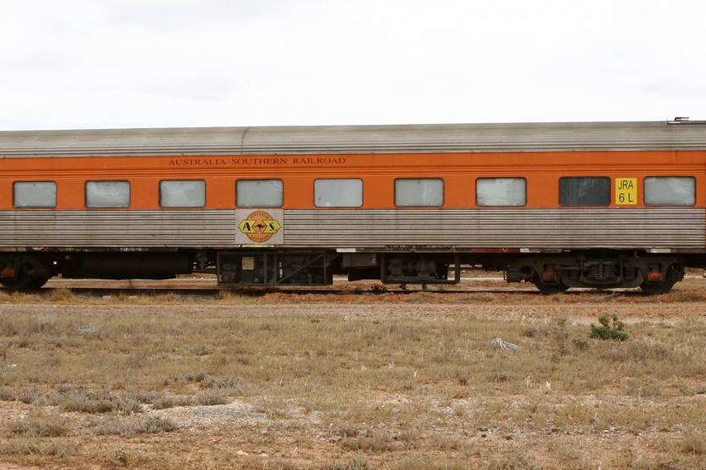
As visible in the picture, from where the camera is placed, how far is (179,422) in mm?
8452

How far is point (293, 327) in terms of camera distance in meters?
14.6

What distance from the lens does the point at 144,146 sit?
71.0 feet

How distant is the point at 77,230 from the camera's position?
21.8 m

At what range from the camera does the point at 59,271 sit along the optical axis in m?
23.1

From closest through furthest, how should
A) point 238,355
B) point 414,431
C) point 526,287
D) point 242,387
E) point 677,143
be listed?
1. point 414,431
2. point 242,387
3. point 238,355
4. point 677,143
5. point 526,287

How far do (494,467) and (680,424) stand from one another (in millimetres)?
2470

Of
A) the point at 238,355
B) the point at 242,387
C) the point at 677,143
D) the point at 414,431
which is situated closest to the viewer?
the point at 414,431

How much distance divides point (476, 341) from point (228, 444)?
622 centimetres

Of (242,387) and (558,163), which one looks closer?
(242,387)

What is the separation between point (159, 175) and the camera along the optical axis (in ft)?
71.0

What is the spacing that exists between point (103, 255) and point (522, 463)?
57.1 ft

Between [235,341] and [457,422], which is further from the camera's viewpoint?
[235,341]

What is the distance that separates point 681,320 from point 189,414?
10243 millimetres

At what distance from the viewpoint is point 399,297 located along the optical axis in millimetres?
21218

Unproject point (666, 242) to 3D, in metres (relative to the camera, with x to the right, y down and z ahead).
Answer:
(6.84, 0.16, 20.32)

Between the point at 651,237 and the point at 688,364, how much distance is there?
9.63m

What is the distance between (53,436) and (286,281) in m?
14.0

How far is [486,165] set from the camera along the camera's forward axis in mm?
20738

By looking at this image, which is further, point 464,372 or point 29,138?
point 29,138

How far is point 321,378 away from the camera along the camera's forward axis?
34.4 ft

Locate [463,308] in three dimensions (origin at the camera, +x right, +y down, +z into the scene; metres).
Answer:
(2.19, 1.46, 18.33)

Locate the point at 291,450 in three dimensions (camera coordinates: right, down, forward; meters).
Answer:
(-0.50, 1.74, 7.48)
